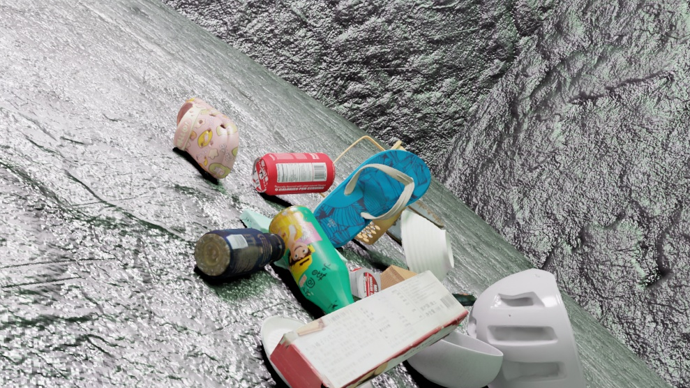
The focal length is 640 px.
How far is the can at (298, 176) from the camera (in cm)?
116.5
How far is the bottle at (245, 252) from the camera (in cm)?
77.8
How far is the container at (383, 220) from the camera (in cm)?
127.0
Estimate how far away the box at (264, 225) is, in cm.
96.9
